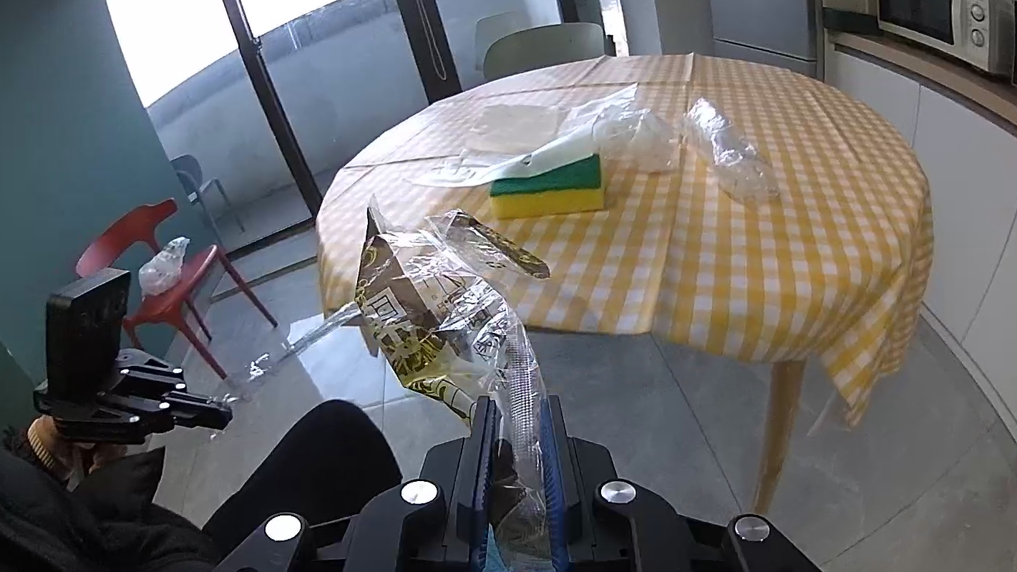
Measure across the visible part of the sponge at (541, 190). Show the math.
True size ≈ 9.0 cm
Endpoints: (491, 198), (602, 181)
Size in the image = √((602 − 491)² + (198 − 181)²) = 112 px
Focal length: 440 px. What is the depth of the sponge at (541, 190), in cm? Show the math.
Depth = focal length × true size / size in the image = 440 × 9.0 / 112 = 35.4 cm
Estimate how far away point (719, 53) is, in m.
1.41
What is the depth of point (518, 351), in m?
0.14
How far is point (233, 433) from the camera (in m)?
1.24
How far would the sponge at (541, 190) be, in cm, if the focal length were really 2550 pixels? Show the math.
Depth = focal length × true size / size in the image = 2550 × 9.0 / 112 = 204.9 cm
